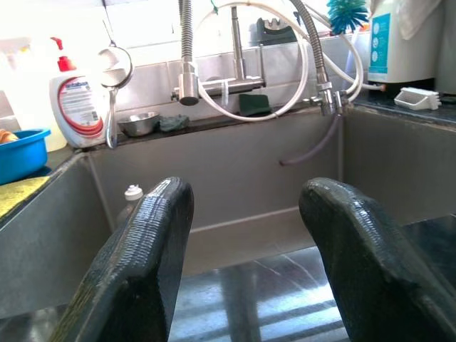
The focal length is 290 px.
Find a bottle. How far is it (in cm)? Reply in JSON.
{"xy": [133, 194], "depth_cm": 47.7}
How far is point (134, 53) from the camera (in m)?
0.618
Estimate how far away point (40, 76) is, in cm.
49.9
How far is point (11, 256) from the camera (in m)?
0.281
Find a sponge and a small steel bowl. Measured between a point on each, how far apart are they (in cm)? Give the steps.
Sponge: at (252, 105), depth ~ 59.6 cm
Small steel bowl: at (140, 125), depth ~ 53.3 cm
Gap across the image ~ 22.2 cm
Depth gap = 59.6 - 53.3 = 6.3 cm
Distance = sqrt(gap across the image**2 + depth gap**2) = sqrt(22.2**2 + 6.3**2) = 23.1 cm
